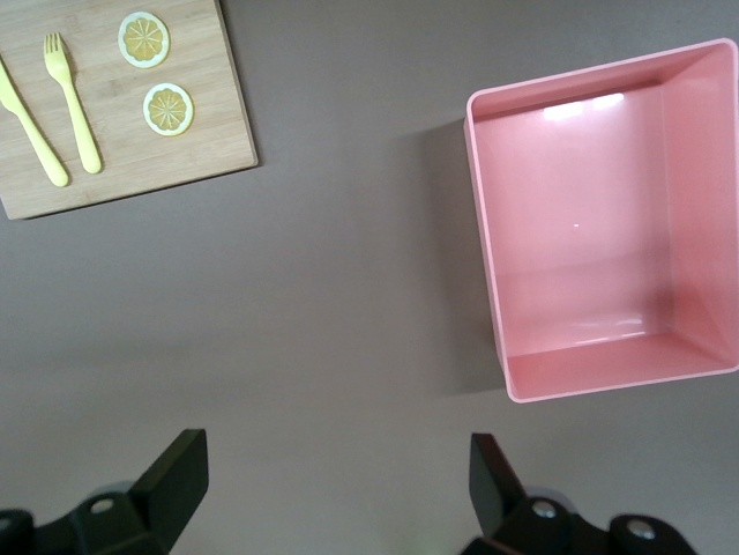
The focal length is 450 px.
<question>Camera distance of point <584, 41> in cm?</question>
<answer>48.7 cm</answer>
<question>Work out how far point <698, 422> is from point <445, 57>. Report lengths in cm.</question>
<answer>55.5 cm</answer>
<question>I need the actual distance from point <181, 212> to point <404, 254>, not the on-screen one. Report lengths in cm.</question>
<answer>28.4 cm</answer>
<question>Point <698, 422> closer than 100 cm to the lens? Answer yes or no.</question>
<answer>yes</answer>
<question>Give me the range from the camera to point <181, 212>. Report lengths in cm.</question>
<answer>55.8 cm</answer>
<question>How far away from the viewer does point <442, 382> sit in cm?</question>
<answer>58.3 cm</answer>
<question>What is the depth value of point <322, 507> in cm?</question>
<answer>63.6 cm</answer>
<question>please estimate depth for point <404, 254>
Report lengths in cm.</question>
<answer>55.1 cm</answer>
